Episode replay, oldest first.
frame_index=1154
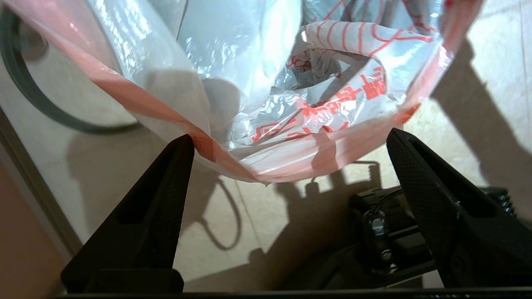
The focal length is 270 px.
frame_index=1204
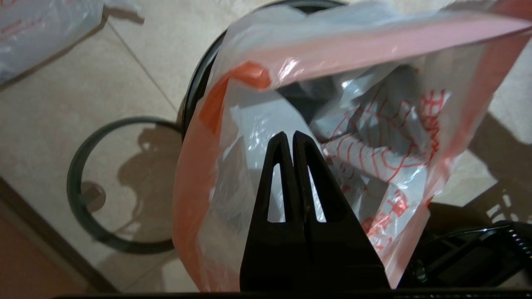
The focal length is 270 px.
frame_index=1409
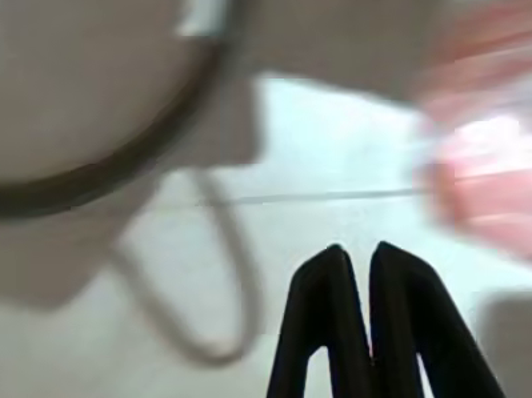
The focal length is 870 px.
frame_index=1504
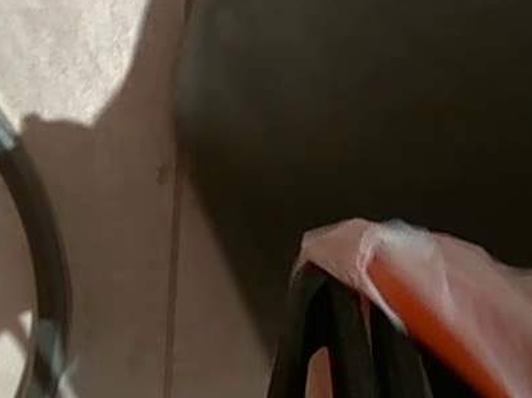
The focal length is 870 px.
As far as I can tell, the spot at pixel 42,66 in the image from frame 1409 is sixteen inches from the camera.
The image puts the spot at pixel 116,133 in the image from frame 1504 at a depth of fifteen inches.
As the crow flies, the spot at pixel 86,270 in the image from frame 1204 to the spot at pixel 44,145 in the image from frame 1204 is nine inches.
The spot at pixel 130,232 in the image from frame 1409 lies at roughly seventeen inches from the camera.
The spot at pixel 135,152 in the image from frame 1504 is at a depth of fifteen inches.
